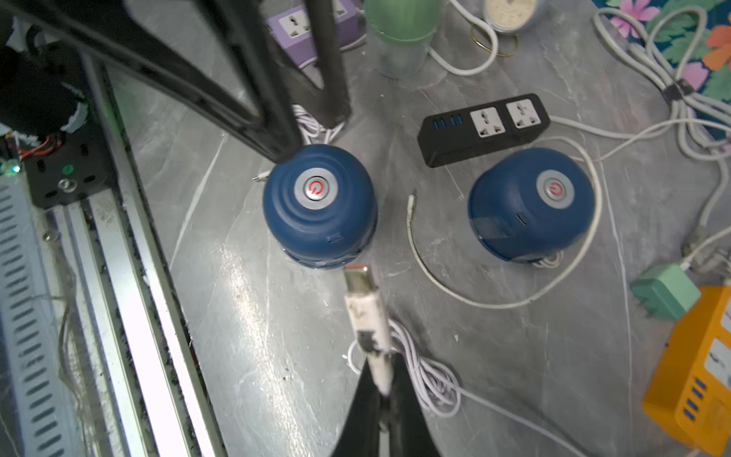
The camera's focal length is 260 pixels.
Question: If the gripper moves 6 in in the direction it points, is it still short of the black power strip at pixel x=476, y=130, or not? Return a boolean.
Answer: True

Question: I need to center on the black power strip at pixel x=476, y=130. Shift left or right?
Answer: Right

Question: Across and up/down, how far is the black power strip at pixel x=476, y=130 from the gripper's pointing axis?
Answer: Right 4.5 in, then up 1.7 in

